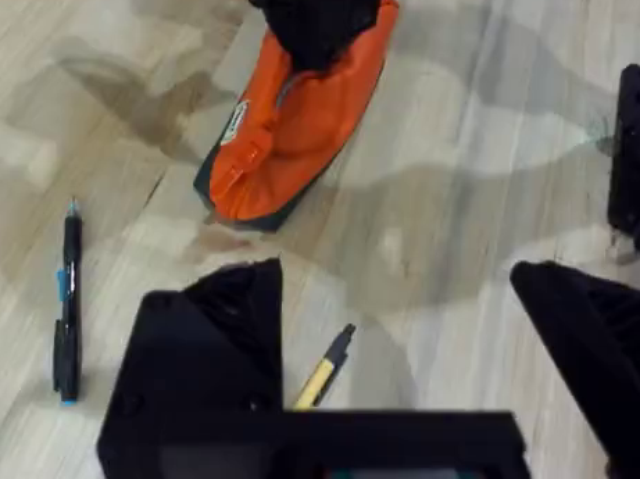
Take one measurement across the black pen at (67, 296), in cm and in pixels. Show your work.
Real span ≈ 13.1 cm
Opposite edges: (67, 214), (67, 404)
Apparent span = 404 − 214 = 190 px
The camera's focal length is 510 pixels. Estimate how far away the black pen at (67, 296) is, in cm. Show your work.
Distance = focal length × real span ÷ apparent span = 510 × 13.1 ÷ 190 = 35.2 cm
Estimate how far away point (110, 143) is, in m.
0.401
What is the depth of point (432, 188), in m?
0.444
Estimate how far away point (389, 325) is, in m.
0.391
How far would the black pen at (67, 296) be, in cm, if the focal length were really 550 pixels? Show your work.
Distance = focal length × real span ÷ apparent span = 550 × 13.1 ÷ 190 = 37.9 cm
